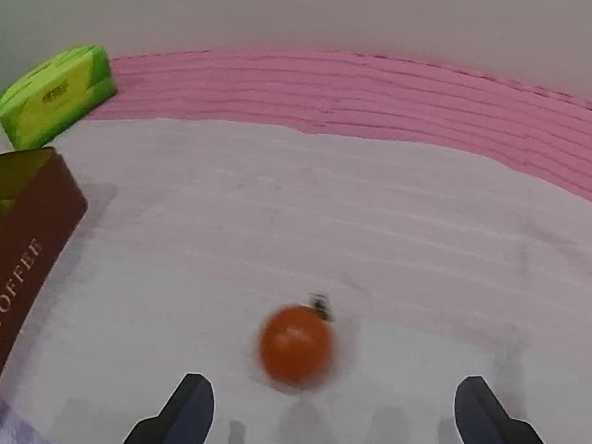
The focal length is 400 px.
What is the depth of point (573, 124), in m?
0.27
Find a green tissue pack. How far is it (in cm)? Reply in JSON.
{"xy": [58, 92], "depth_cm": 29.5}
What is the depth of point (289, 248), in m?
0.21
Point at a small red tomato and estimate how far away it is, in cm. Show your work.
Position in the image: (297, 340)
Edge pixels: (287, 306), (304, 384)
Apparent span = sqrt((304 - 287)**2 + (384 - 306)**2) = 80 px
Physical span ~ 3.0 cm
Distance = focal length * physical span / apparent span = 400 * 3.0 / 80 = 15.0 cm
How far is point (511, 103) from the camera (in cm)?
28.7
